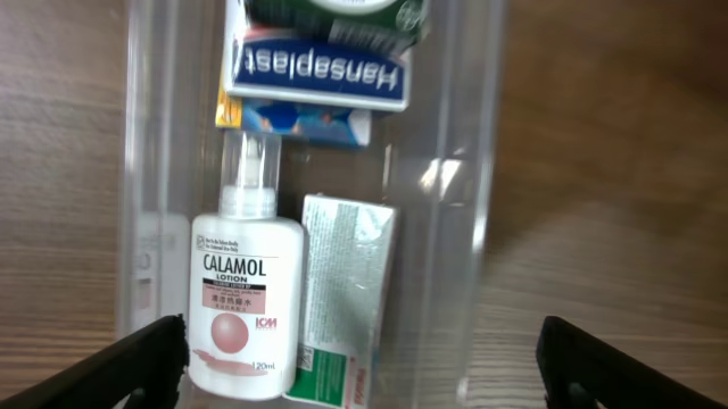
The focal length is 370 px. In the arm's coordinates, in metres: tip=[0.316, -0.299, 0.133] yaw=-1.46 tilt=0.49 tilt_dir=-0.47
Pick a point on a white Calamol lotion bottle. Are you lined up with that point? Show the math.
White Calamol lotion bottle: at (246, 267)
Going straight down, the gripper lands at: (307, 257)
Error right in the image ≈ -0.030 m
Error up in the image ≈ -0.003 m
Image right, in the arm's axes = (cos(yaw), sin(yaw)) = (cos(-1.46), sin(-1.46)) = (0.111, -0.994)
Image up, in the arm's axes = (-sin(yaw), cos(yaw)) = (0.994, 0.111)
Move = error right × image right + error up × image up = -0.030 × (0.111, -0.994) + (-0.003) × (0.994, 0.111) = (-0.006, 0.029) m
New position = tip + move = (0.316, -0.299) + (-0.006, 0.029) = (0.310, -0.270) m
Length of the move = √((-0.006)² + 0.029²) = 0.030 m
Lined up (within 0.02 m)? 0.030 ≥ 0.02, so no
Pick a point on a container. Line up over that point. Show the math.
Container: at (423, 166)
Going straight down, the gripper lands at: (307, 257)
Error right in the image ≈ 0.083 m
Error up in the image ≈ 0.053 m
Image right, in the arm's axes = (cos(yaw), sin(yaw)) = (cos(-1.46), sin(-1.46)) = (0.111, -0.994)
Image up, in the arm's axes = (-sin(yaw), cos(yaw)) = (0.994, 0.111)
Move = error right × image right + error up × image up = 0.083 × (0.111, -0.994) + 0.053 × (0.994, 0.111) = (0.062, -0.077) m
New position = tip + move = (0.316, -0.299) + (0.062, -0.077) = (0.378, -0.376) m
Length of the move = √(0.062² + (-0.077)²) = 0.099 m
Lined up already (within 0.02 m)? 0.099 ≥ 0.02, so no
